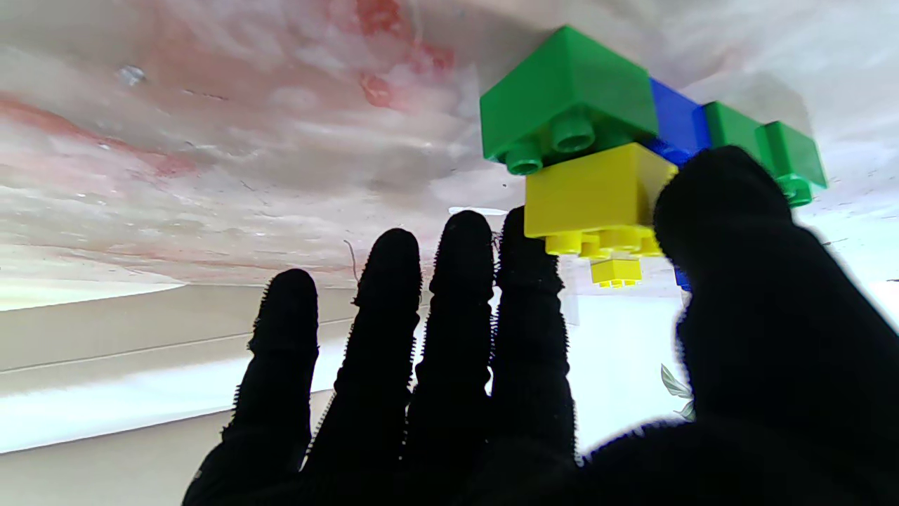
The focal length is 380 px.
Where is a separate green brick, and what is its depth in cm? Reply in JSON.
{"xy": [569, 107], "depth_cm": 8.3}
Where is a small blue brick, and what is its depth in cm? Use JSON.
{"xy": [685, 138], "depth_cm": 10.5}
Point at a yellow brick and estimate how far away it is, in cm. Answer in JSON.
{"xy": [616, 273], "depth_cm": 35.3}
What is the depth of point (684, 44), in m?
0.092
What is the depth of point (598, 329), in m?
0.675
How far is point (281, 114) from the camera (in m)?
0.117
